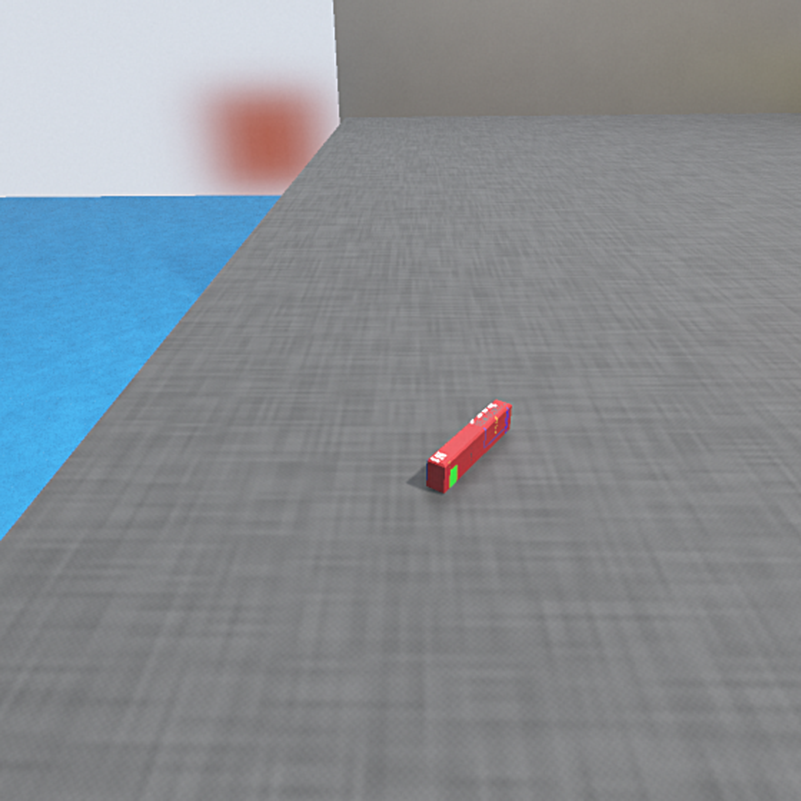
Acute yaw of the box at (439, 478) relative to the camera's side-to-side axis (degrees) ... 55
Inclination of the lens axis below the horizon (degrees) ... 30
